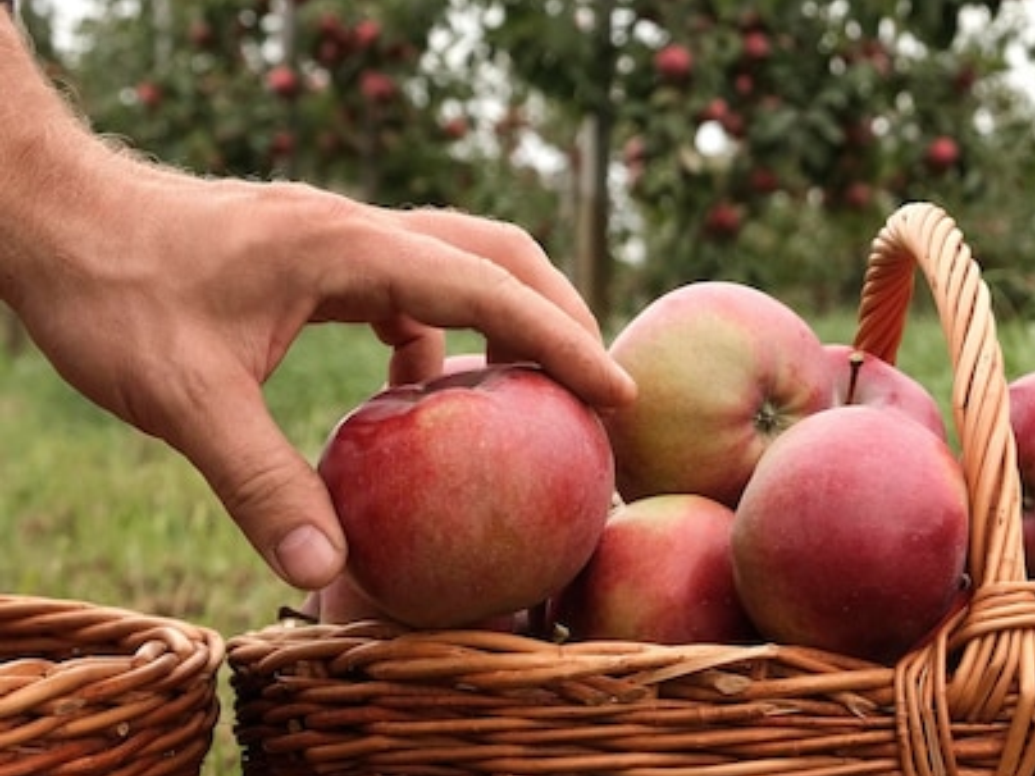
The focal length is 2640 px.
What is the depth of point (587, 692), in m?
0.733
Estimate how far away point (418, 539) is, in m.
0.742
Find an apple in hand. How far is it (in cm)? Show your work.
Location: (467, 493)
Opposite edges: (347, 533), (608, 449)
Apparent size = sqrt((608 - 347)**2 + (533 - 449)**2) = 274 px
Actual size ~ 7.8 cm
Depth = focal length * actual size / apparent size = 2640 * 7.8 / 274 = 75.2 cm
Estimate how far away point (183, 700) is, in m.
0.766
